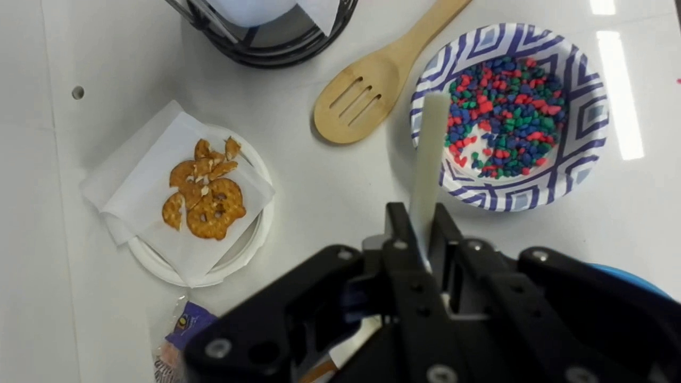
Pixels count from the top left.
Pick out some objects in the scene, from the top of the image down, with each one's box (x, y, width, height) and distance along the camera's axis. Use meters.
- wooden slotted spoon: [314, 0, 157, 144]; 0.362 m
- black wire basket: [165, 0, 193, 69]; 0.339 m
- patterned paper bowl: [410, 23, 199, 188]; 0.308 m
- white paper napkin: [81, 102, 193, 185]; 0.368 m
- white plate: [128, 125, 147, 162]; 0.368 m
- brown cracker: [225, 137, 16, 24]; 0.366 m
- brown cracker: [194, 139, 17, 21]; 0.369 m
- brown cracker: [193, 157, 20, 26]; 0.366 m
- brown cracker: [169, 160, 26, 27]; 0.371 m
- brown cracker: [208, 161, 30, 20]; 0.366 m
- brown cracker: [179, 184, 24, 26]; 0.368 m
- brown cracker: [162, 192, 22, 39]; 0.371 m
- purple snack package: [165, 302, 52, 50]; 0.370 m

